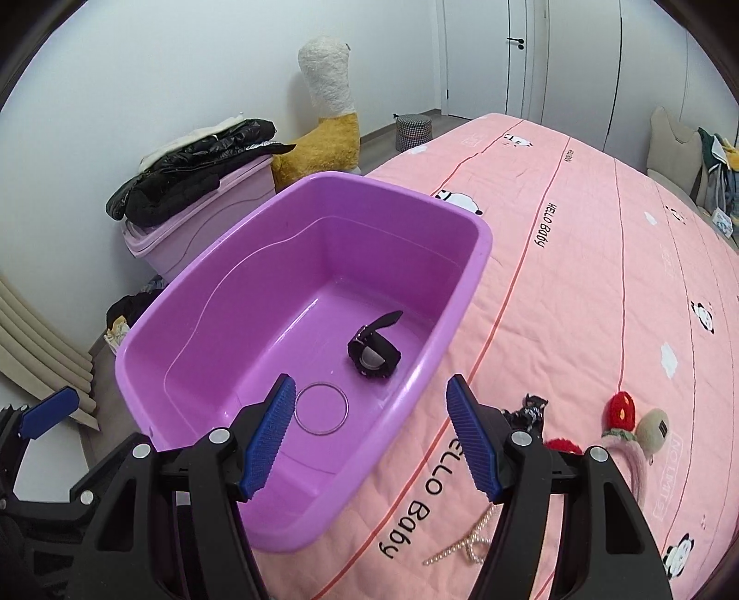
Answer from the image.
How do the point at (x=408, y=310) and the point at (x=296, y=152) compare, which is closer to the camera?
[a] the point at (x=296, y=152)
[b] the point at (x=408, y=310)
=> b
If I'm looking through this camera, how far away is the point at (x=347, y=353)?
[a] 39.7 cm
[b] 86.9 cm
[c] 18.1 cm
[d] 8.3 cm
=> a
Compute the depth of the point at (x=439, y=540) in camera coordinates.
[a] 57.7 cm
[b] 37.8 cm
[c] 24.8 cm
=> c
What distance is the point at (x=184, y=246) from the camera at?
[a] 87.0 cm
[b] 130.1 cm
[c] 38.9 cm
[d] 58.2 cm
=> a
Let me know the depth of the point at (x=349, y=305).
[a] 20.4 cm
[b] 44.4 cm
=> b
